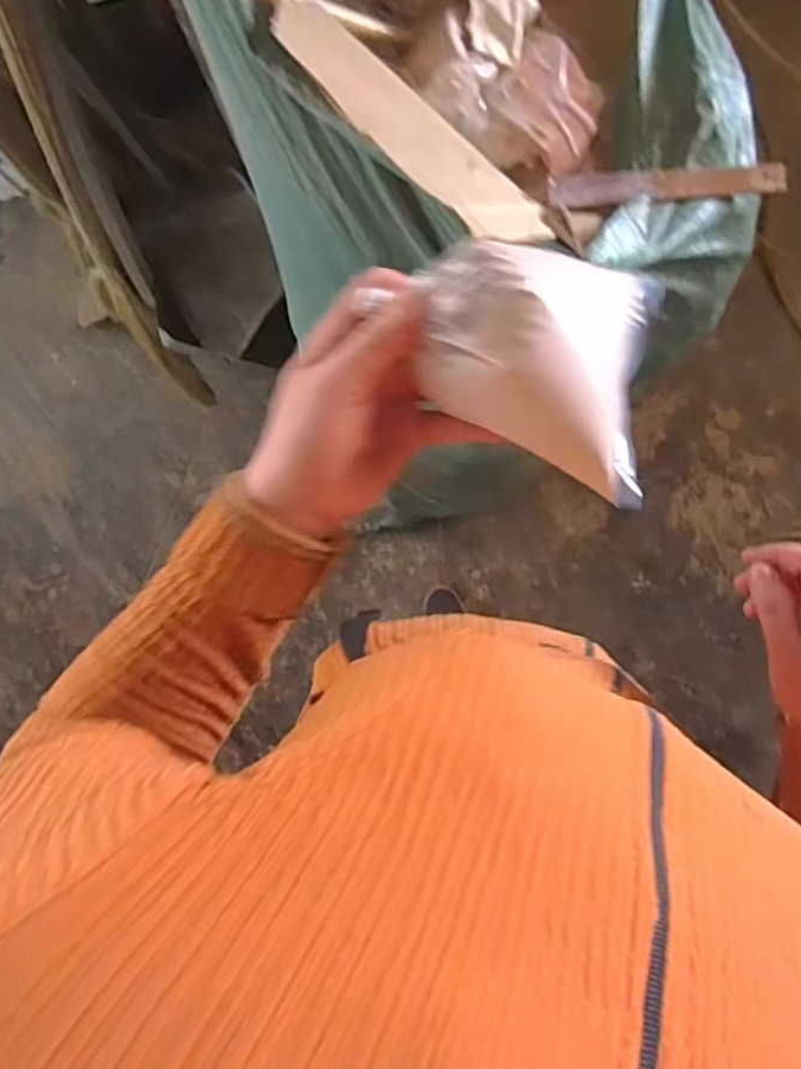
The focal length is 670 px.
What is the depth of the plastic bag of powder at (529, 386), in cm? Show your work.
Edges: (613, 270), (615, 507)
True size ~ 11.1 cm
Size in pixels = sqrt((615 - 613)**2 + (507 - 270)**2) = 237 px
Depth = focal length * true size / size in pixels = 670 * 11.1 / 237 = 31.4 cm
